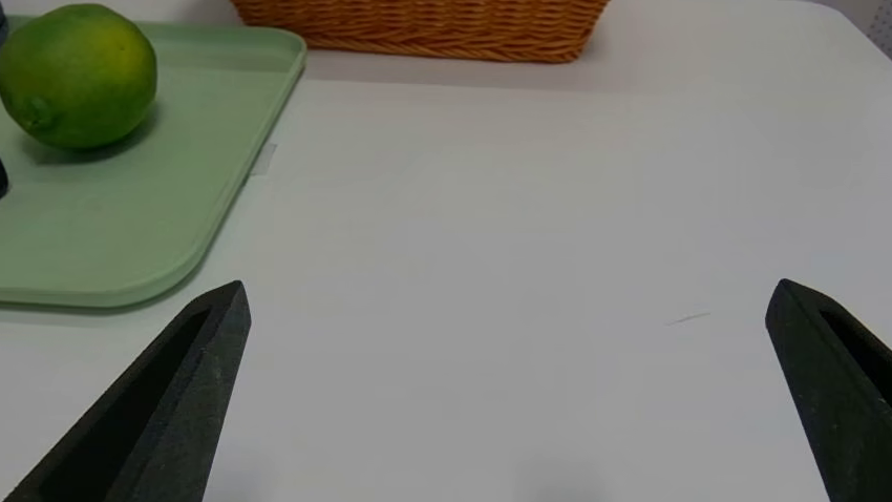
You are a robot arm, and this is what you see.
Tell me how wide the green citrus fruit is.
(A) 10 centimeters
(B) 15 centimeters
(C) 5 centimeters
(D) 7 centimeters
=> (D)
